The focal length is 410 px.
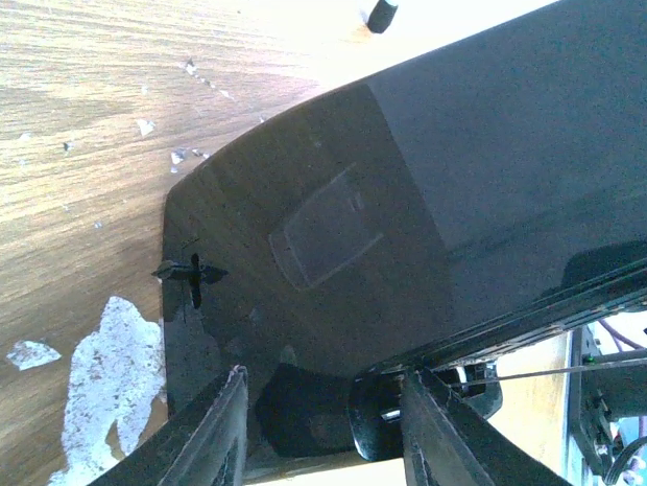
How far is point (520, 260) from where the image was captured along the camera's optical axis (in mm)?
86

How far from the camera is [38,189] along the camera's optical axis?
11.6 cm

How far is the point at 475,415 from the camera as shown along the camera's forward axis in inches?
2.68

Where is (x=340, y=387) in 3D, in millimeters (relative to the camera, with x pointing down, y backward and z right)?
(34, -96, 4)

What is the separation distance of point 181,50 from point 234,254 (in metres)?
0.113

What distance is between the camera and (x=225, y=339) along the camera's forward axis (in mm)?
115

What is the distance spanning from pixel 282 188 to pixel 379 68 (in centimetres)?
26.7

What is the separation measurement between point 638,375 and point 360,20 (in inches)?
16.50

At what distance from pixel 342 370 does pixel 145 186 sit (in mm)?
95

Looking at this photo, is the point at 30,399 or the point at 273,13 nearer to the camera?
the point at 30,399

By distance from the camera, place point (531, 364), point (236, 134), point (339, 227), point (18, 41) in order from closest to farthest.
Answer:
point (339, 227) < point (18, 41) < point (236, 134) < point (531, 364)

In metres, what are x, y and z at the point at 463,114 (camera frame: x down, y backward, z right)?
(-0.031, -0.098, 0.034)

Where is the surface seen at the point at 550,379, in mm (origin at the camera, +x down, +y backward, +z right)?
(124, -367, 205)

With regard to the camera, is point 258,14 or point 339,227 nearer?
point 339,227

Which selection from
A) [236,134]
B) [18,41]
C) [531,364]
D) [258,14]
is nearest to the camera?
[18,41]

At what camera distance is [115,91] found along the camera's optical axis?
147 mm

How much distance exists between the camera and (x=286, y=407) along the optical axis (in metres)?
0.103

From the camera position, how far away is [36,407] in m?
0.098

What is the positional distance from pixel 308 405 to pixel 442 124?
7.6cm

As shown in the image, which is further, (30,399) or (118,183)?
(118,183)

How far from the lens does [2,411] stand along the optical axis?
3.67 inches

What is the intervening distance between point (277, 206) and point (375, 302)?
0.039 meters

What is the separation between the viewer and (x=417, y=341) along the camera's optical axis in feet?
0.297
